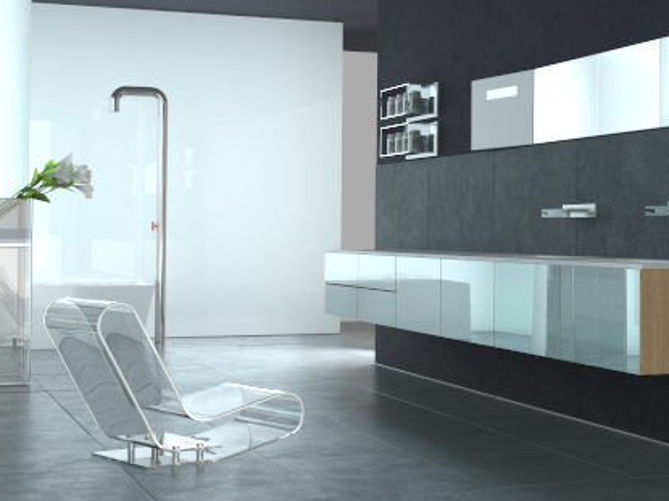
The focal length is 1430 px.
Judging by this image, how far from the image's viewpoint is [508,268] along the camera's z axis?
28.4ft

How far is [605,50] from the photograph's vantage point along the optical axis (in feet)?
29.6

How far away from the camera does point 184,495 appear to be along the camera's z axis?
6.87 meters

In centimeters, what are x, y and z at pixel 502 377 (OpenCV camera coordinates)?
(125, 95, 1061)

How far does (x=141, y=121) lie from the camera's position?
1667 cm

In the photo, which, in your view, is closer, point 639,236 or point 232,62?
point 639,236

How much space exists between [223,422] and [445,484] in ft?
8.74

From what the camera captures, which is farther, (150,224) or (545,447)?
(150,224)

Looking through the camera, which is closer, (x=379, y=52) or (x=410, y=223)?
(x=410, y=223)

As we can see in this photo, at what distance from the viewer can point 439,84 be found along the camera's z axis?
1188 centimetres

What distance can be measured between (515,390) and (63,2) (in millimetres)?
8298

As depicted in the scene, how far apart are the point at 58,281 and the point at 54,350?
735mm

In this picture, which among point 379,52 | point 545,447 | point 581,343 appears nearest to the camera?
point 581,343

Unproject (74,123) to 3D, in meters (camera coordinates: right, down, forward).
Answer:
(-2.90, -1.44, 16.47)

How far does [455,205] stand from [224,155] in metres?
5.97

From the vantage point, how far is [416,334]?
40.6 ft

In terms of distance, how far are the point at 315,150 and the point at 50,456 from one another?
956 centimetres

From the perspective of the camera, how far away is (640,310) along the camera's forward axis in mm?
7087

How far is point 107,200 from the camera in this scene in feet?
54.4

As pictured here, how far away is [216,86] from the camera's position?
1691 centimetres

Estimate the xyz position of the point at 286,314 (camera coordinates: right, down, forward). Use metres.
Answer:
(-0.56, 0.76, 17.19)

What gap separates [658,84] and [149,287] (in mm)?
8332

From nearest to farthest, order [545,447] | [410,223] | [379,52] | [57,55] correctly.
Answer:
[545,447], [410,223], [379,52], [57,55]
